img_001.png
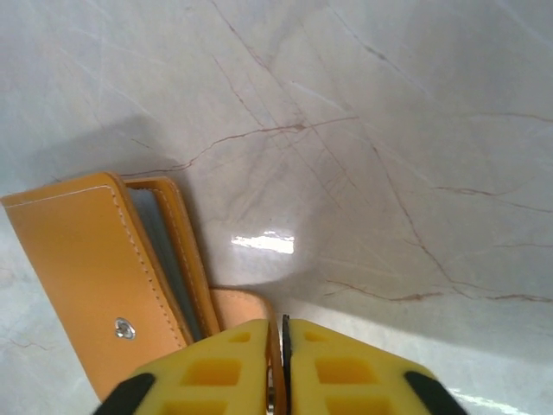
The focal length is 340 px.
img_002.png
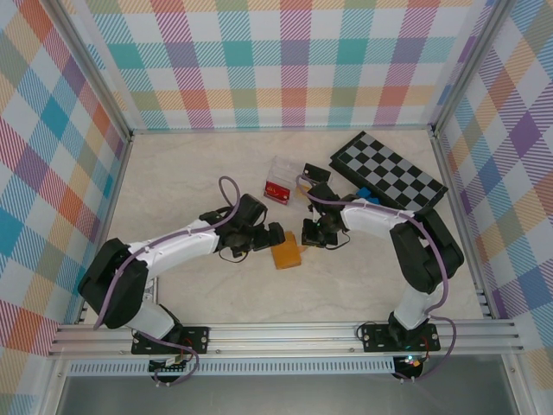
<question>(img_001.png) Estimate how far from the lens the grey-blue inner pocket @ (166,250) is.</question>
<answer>102 millimetres.</answer>
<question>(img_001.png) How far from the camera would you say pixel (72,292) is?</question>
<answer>124 millimetres.</answer>
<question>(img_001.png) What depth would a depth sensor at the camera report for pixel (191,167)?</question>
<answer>101 millimetres.</answer>
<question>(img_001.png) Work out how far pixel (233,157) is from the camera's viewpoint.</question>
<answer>94 millimetres.</answer>
